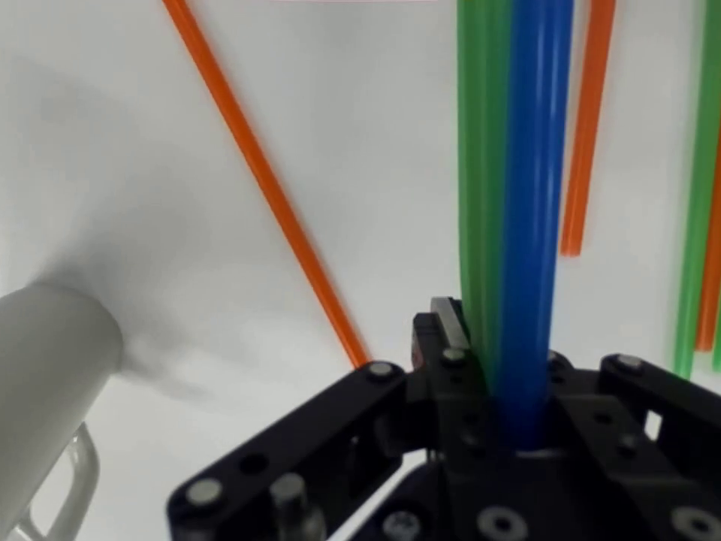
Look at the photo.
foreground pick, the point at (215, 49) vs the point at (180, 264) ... The point at (215, 49)
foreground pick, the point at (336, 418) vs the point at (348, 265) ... The point at (336, 418)
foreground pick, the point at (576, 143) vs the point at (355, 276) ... The point at (576, 143)
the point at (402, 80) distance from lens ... 21 cm
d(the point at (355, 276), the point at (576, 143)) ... 11 cm
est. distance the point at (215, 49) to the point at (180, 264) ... 10 cm
